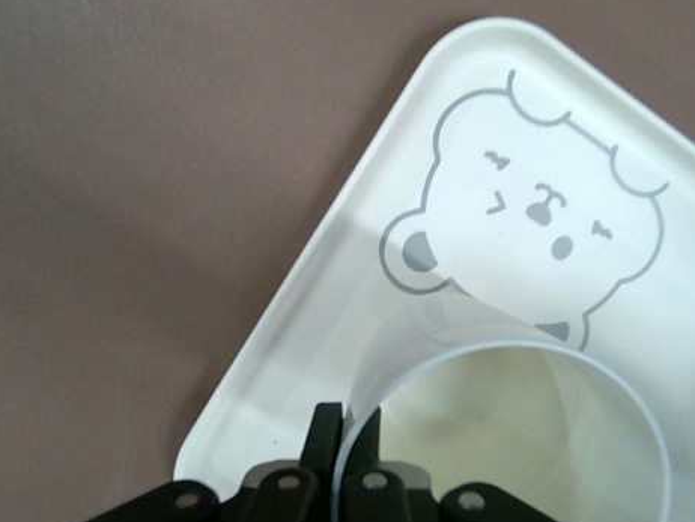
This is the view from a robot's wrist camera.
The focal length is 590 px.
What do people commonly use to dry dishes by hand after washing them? A dish towel
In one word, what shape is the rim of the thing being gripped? Round
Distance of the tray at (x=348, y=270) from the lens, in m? 0.213
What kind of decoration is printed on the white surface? A grey cartoon animal face
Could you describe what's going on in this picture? A black gripper is holding the rim of a translucent cup over a white tray. The tray has a grey cartoon animal face printed on it and rests on a plain brown surface.
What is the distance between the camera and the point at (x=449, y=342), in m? 0.148
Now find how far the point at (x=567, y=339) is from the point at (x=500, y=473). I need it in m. 0.064
